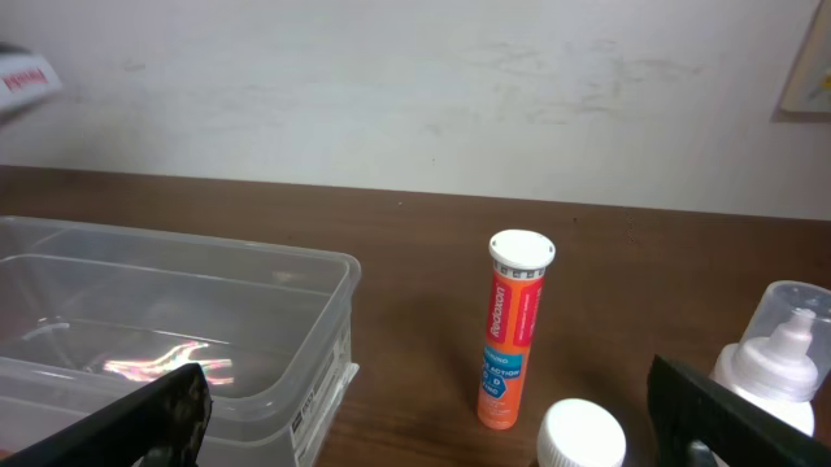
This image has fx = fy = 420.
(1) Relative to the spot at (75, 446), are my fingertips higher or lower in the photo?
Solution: Higher.
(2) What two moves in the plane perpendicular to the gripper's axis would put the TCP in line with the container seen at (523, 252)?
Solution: Right by 5.7 centimetres and down by 2.9 centimetres.
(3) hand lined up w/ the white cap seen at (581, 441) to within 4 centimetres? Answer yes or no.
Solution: No.
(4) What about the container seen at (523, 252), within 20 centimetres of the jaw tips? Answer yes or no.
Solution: Yes.
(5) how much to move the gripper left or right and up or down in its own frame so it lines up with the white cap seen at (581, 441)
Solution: Right by 6.0 centimetres and down by 5.8 centimetres.
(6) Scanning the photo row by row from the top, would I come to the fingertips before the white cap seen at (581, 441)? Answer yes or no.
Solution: Yes.
